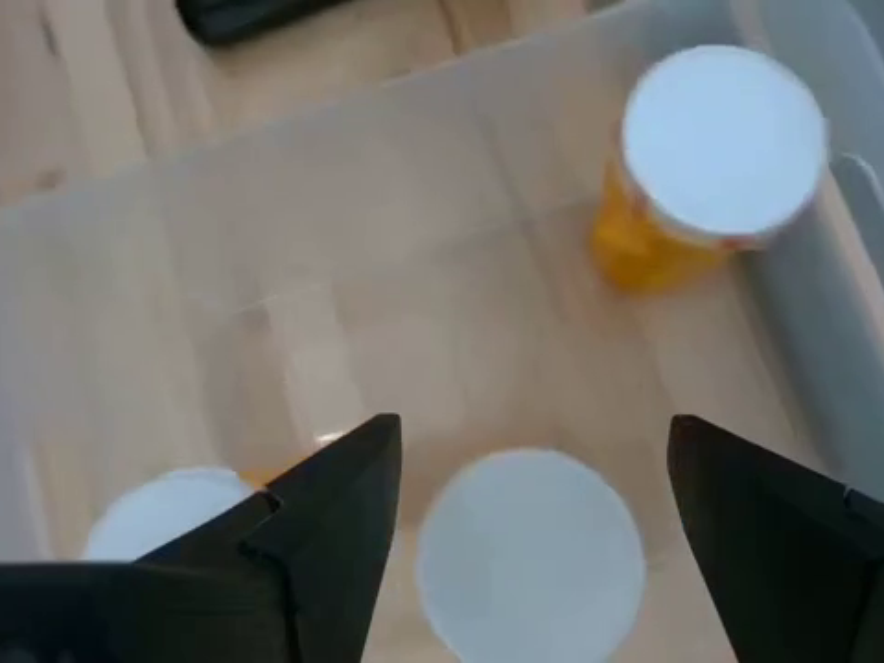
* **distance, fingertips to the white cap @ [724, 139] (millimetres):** 75
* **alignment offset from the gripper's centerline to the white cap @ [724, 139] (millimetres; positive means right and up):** 40, 51
